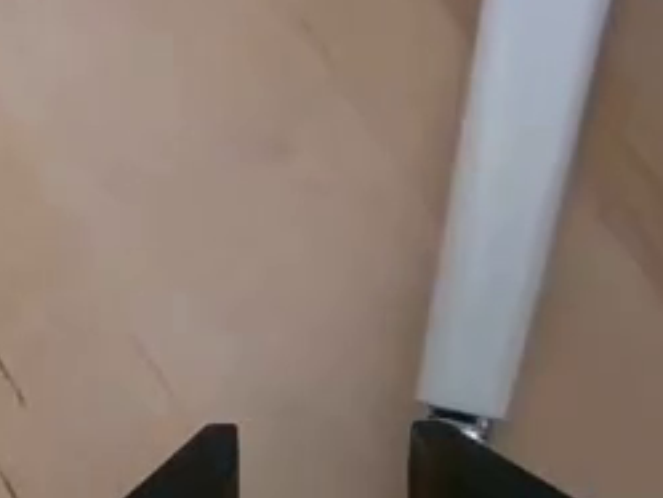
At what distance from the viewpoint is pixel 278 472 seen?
5.22 inches

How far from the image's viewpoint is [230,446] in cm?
9.6

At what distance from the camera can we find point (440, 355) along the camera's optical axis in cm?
12.9

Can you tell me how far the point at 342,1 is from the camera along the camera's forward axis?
0.140 metres

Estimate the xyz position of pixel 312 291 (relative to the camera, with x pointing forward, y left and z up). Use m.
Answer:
(0.135, 0.003, -0.007)

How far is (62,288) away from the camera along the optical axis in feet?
0.460

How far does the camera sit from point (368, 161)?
0.137 m

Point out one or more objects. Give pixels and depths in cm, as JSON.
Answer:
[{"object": "white-handled fork", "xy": [512, 169], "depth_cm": 12.8}]

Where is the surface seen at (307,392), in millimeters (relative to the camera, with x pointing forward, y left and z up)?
(134, 4, -22)

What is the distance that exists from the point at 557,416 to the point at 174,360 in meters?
0.059

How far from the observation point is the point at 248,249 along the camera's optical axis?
13.7cm

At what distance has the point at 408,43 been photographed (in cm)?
13.8

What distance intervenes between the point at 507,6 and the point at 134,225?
0.066 m

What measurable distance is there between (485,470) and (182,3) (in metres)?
0.092

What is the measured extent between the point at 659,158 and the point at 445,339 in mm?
41
